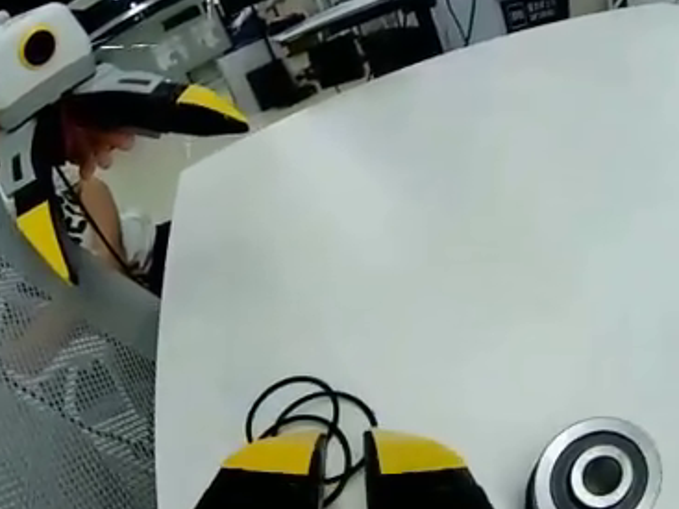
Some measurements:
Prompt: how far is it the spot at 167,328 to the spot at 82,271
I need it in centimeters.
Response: ~7.5 centimeters

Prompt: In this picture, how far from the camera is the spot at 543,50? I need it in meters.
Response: ~0.426 meters

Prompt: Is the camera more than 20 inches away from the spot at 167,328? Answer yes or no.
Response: no

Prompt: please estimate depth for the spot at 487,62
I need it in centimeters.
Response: ~44.5 centimeters

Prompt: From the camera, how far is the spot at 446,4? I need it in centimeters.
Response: ~172.4 centimeters

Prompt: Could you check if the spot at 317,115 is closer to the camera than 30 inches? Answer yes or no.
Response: yes

